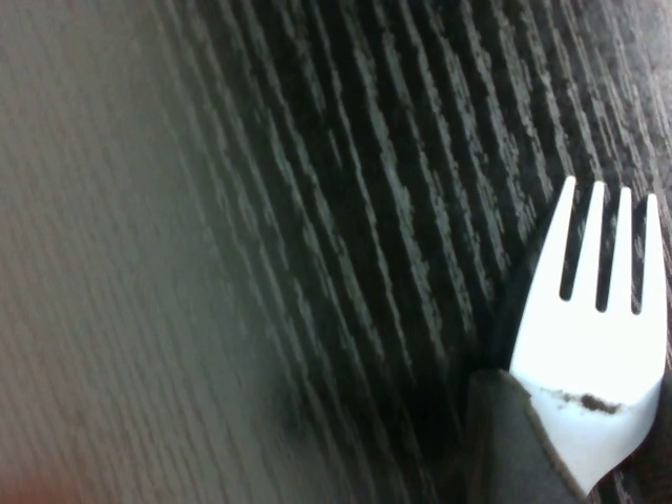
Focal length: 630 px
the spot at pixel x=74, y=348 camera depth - 13 cm.
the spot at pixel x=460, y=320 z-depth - 12 cm.
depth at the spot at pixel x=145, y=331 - 13 cm.
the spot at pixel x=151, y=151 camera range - 12 cm.
